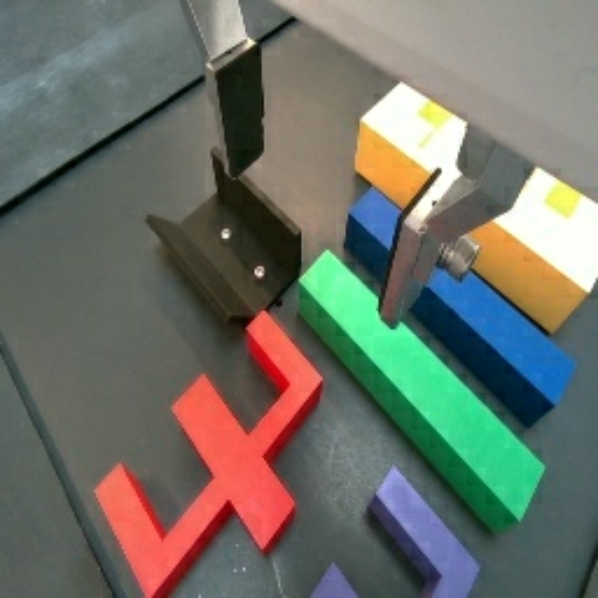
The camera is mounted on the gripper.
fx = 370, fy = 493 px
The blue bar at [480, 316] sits 29 cm from the camera.
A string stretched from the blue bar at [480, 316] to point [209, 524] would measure 23 cm.
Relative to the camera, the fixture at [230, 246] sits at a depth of 36 cm.
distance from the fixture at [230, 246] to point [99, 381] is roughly 15 cm
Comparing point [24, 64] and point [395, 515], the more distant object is point [24, 64].
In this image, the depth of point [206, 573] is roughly 25 cm.
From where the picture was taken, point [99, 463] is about 28 cm away.
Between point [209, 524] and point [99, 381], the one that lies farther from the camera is point [99, 381].
